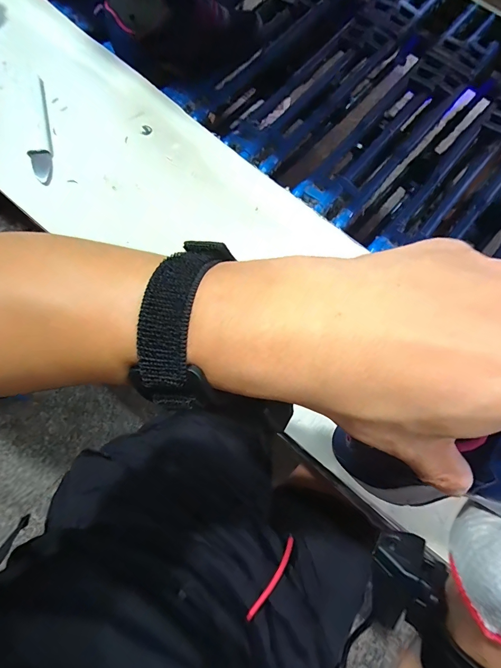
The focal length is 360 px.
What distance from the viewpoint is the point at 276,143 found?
21.90 inches

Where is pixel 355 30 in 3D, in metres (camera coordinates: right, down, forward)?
(0.178, -0.515, 0.604)

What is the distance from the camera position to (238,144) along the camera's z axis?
0.541m

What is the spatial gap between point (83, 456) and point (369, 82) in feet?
3.130

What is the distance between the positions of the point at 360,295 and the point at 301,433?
0.274 metres

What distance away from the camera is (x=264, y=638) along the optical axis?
377 mm

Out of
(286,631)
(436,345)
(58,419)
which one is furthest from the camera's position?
(58,419)

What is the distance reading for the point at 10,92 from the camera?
1.631 feet

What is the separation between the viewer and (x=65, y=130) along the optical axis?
47.6 cm

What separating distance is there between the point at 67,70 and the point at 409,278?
563 mm

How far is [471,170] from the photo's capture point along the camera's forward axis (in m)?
0.540

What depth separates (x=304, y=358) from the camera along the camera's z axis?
0.130 meters

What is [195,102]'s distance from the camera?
0.566m

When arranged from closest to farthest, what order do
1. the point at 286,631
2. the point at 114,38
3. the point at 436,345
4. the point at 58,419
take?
the point at 436,345, the point at 286,631, the point at 114,38, the point at 58,419

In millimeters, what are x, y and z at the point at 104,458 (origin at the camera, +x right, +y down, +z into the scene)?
(-192, 165, 470)

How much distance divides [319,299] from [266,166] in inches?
18.59

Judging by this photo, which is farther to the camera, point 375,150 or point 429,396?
point 375,150

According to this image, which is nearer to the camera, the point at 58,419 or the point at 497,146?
the point at 497,146

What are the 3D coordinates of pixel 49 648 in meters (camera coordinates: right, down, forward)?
(-0.121, 0.189, 0.215)

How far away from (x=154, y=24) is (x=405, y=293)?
2.062 feet

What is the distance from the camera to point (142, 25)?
530mm

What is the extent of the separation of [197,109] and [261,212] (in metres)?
0.254

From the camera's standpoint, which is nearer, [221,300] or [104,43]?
[221,300]
